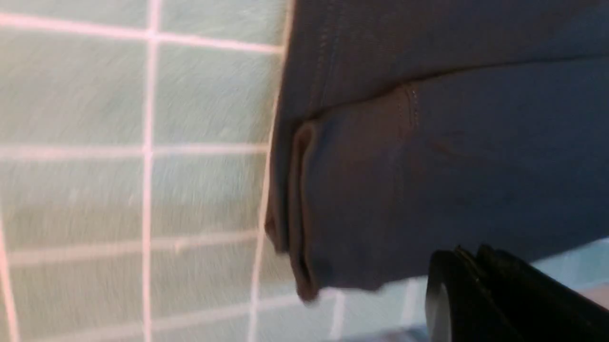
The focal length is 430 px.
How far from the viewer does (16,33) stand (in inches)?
5.30

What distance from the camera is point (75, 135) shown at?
0.153 m

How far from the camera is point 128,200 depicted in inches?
6.65

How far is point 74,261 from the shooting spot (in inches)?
6.65

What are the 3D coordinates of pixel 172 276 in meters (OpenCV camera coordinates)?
(-0.058, 0.044, 0.189)

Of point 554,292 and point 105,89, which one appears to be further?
point 105,89

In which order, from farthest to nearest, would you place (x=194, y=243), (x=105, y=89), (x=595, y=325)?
(x=194, y=243), (x=105, y=89), (x=595, y=325)

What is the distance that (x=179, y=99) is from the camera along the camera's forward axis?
0.535 feet

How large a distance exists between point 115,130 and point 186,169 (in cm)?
3.0

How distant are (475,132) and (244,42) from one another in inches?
5.24

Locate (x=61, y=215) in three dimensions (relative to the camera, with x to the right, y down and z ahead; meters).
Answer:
(-0.091, 0.015, 0.161)

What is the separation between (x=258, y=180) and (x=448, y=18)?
0.375ft

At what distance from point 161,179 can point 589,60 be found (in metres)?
0.240

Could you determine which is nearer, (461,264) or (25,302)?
(461,264)

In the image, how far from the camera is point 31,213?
0.156m

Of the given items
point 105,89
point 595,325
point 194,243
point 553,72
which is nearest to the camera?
point 595,325

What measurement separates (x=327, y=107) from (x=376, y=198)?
0.056 metres

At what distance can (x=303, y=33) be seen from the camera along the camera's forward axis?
173mm

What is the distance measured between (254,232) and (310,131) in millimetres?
53

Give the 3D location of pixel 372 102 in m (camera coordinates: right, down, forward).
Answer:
(0.031, -0.034, 0.202)

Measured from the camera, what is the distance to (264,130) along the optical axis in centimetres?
18.2

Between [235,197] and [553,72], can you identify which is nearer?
[235,197]

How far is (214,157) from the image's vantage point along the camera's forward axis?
0.582ft
